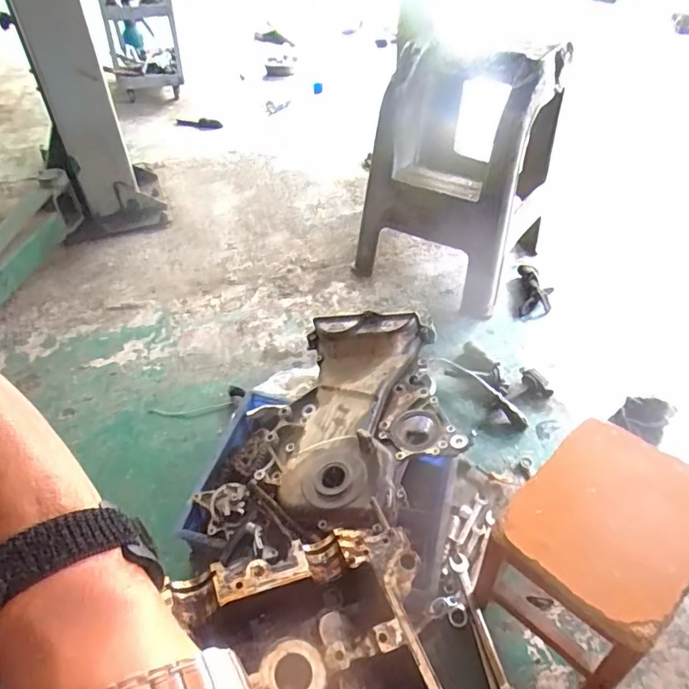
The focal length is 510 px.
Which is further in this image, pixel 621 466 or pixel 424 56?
pixel 424 56

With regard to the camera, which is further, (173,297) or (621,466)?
(173,297)

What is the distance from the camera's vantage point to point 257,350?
130.5 cm

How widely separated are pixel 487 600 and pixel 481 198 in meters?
0.887

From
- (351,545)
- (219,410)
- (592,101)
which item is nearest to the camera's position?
(351,545)

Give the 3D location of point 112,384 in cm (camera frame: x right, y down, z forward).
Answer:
(-56.0, 9.8, 124.2)

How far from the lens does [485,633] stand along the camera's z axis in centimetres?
81.5

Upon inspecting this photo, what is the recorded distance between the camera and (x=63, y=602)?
0.172 m

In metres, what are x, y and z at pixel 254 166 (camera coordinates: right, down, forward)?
(-0.382, -0.758, 2.186)

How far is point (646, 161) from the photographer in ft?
4.553

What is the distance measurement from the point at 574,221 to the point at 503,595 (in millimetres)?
1087

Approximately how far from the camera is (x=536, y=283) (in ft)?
4.665

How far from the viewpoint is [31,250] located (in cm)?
154.9

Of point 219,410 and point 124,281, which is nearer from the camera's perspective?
point 219,410

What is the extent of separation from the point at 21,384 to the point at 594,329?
4.821ft

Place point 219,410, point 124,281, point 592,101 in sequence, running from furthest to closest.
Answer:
point 124,281 > point 592,101 > point 219,410

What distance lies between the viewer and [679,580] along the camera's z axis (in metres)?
0.655

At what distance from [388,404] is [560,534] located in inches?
12.82

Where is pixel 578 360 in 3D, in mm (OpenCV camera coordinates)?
(588, 39, 1289)

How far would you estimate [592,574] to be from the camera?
0.671m

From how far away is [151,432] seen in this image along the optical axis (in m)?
1.141

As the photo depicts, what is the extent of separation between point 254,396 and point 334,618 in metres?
0.701

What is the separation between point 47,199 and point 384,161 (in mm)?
1089
